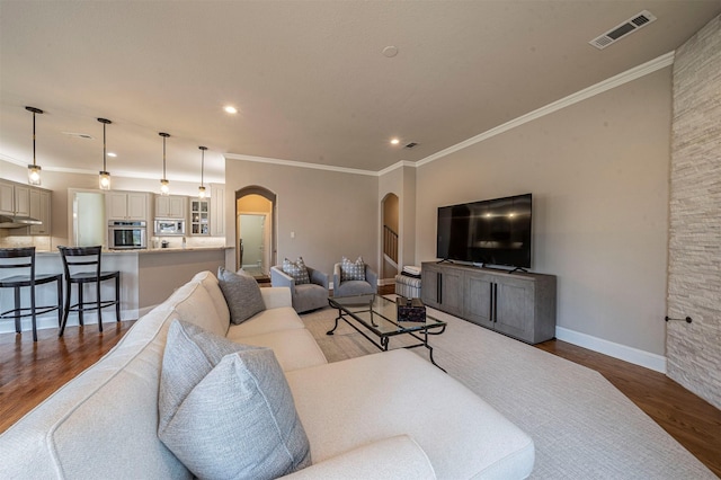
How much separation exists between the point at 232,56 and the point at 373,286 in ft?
11.5

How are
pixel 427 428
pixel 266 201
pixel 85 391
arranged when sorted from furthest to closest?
pixel 266 201 > pixel 427 428 > pixel 85 391

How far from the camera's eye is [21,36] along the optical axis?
2170 millimetres

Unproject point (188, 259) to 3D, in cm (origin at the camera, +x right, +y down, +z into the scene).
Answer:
(-287, 33, 458)

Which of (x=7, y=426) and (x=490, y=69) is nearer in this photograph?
(x=7, y=426)

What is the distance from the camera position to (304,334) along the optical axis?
87.3 inches

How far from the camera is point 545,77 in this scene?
2.73m

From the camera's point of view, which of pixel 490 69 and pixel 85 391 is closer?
pixel 85 391

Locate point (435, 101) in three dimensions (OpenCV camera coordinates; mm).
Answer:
(880, -1621, 3221)

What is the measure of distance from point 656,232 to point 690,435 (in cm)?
166

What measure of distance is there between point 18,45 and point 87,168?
5.26 meters

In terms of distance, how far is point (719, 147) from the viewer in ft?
6.65

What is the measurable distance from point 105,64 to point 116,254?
2.41 m

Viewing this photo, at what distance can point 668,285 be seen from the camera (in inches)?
95.3

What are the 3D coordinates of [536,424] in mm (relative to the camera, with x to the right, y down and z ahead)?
(1155, 1207, 1796)

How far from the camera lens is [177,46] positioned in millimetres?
2285

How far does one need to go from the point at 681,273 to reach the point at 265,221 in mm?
8296

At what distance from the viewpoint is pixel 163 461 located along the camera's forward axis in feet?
2.46

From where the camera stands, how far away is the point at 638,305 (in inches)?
103

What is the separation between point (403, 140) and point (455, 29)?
7.79ft

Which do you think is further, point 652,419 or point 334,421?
point 652,419

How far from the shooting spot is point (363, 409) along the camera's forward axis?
3.97ft

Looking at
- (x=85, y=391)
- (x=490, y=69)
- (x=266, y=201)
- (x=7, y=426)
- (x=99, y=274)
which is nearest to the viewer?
(x=85, y=391)
